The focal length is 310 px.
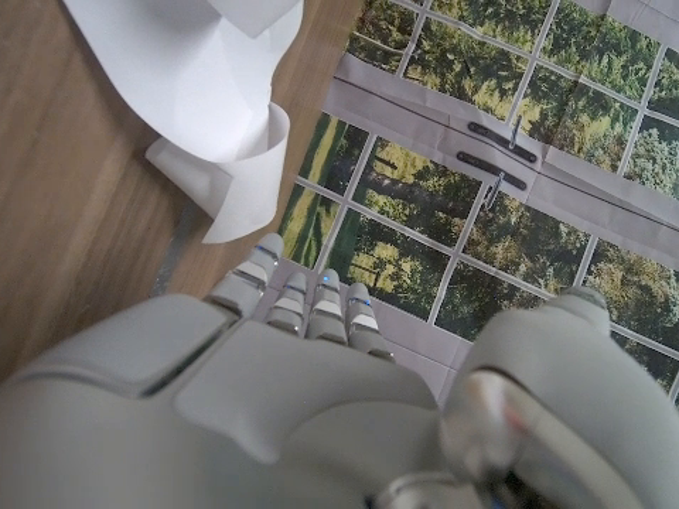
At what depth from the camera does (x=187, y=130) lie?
18.1cm

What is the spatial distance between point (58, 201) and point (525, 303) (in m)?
0.54

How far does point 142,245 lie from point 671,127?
0.74 meters

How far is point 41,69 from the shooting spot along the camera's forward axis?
13.1 centimetres

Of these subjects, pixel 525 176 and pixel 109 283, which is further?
pixel 525 176

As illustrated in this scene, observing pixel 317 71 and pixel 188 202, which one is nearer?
pixel 188 202

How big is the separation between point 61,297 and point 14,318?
2.0 cm

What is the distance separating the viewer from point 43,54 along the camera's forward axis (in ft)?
0.43

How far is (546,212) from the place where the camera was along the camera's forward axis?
48.0cm

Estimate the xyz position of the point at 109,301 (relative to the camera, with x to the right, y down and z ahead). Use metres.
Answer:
(-0.134, 0.027, 0.207)

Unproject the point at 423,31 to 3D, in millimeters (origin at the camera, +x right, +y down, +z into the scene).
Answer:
(147, -350, 532)

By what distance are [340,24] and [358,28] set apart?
0.09m

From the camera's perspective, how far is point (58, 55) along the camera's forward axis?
135 millimetres

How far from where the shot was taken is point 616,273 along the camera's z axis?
1.495 ft

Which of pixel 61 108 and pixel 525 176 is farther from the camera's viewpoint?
pixel 525 176

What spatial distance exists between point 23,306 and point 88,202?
0.05 m

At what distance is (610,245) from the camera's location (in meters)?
0.46

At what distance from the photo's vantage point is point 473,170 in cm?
49.5

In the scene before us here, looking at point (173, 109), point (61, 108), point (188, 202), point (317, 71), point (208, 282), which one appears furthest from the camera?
point (317, 71)

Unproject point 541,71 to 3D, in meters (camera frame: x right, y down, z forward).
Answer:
(0.340, -0.285, 0.496)

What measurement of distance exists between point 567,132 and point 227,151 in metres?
0.54

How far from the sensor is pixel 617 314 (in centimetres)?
45.0

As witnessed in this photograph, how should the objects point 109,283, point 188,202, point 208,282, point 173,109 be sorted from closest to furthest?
point 173,109 < point 109,283 < point 188,202 < point 208,282
